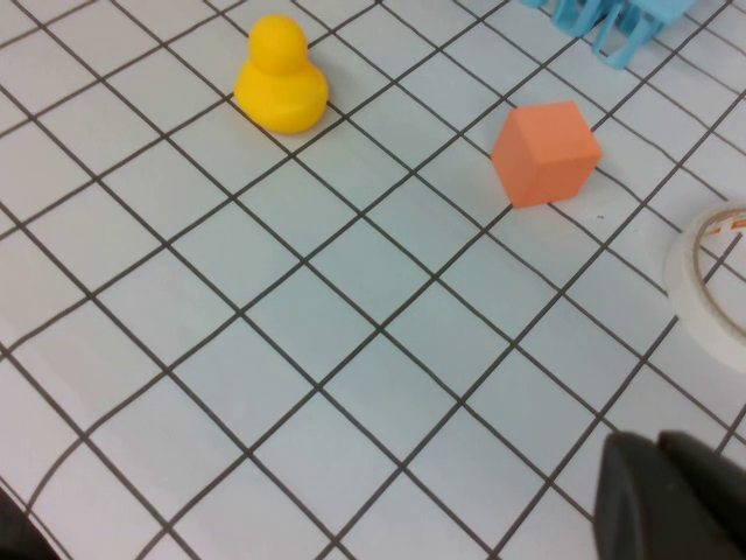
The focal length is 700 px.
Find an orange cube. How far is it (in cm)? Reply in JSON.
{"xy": [546, 151], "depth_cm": 34.7}
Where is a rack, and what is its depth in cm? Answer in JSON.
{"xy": [619, 25], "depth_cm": 45.4}
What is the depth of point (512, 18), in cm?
45.1
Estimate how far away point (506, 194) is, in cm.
37.8
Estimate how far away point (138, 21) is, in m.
0.397
